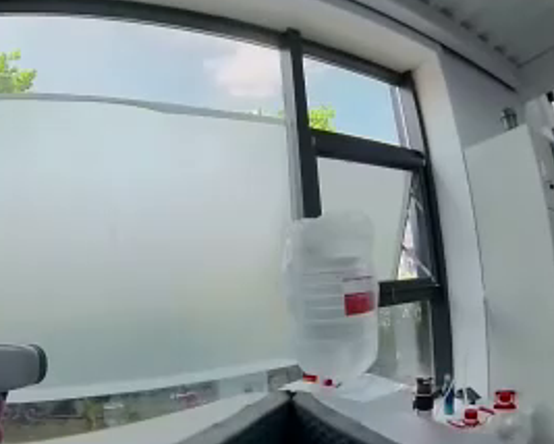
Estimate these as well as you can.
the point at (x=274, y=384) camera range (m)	1.32
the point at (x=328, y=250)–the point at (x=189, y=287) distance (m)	0.71
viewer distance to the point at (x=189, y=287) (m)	1.26
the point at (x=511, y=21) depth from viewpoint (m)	1.72
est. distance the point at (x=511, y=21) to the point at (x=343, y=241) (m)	2.33
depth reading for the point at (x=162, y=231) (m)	1.26
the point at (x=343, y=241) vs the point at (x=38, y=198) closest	point at (x=343, y=241)
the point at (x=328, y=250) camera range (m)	0.80
